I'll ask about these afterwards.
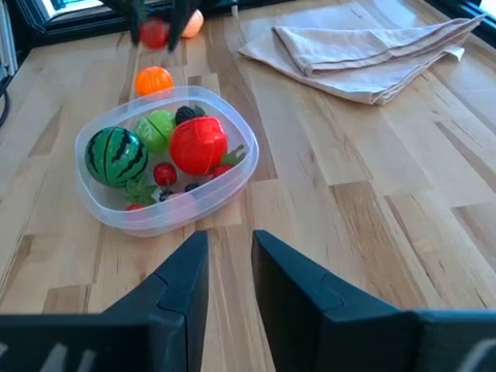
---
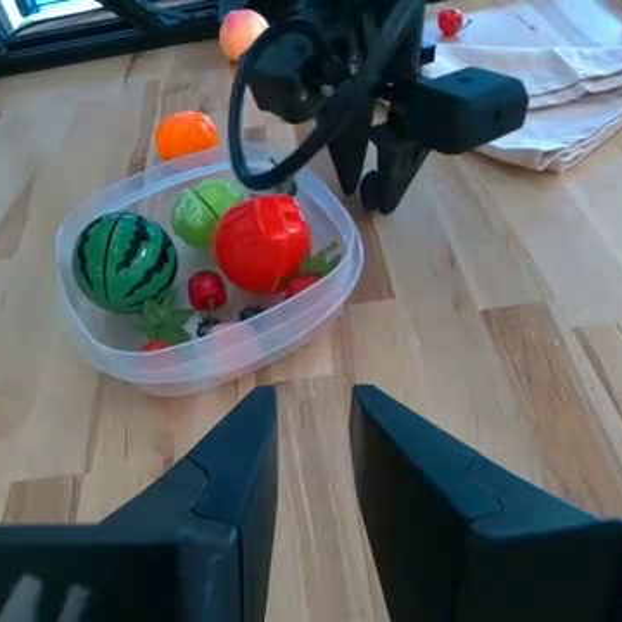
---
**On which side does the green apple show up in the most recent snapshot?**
left

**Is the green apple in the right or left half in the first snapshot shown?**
left

